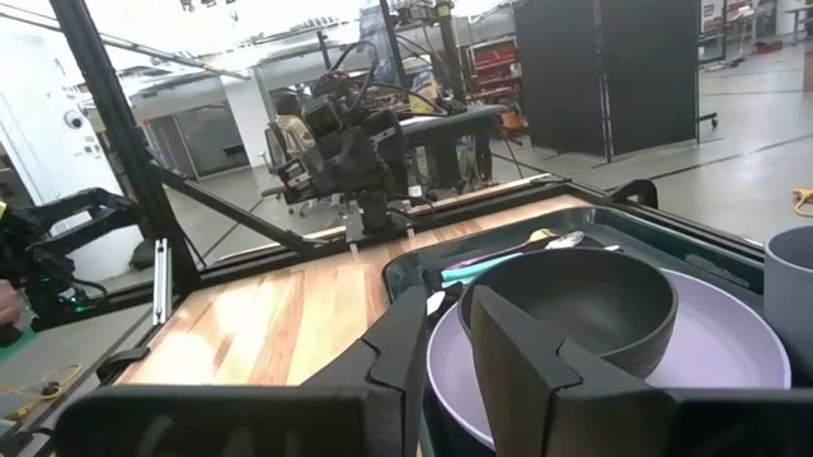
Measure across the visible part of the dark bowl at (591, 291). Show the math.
Physical span ≈ 15.0 cm
Edge pixels: (477, 279), (672, 325)
Span in the image = √((672 - 477)² + (325 - 279)²) = 200 px
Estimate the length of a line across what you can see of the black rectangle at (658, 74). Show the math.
Physical span ≈ 79.3 cm
Edge pixels: (607, 77), (694, 73)
Span in the image = √((694 - 607)² + (77 - 73)²) = 87 px
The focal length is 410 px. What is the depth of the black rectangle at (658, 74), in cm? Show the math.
Distance from the camera = focal length · physical span / span in the image = 410 · 79.3 / 87 = 373.7 cm
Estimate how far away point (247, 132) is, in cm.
407.1
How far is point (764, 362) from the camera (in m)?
0.274
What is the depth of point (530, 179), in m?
0.897
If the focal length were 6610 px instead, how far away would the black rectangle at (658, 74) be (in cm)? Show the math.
Distance from the camera = focal length · physical span / span in the image = 6610 · 79.3 / 87 = 6025.0 cm
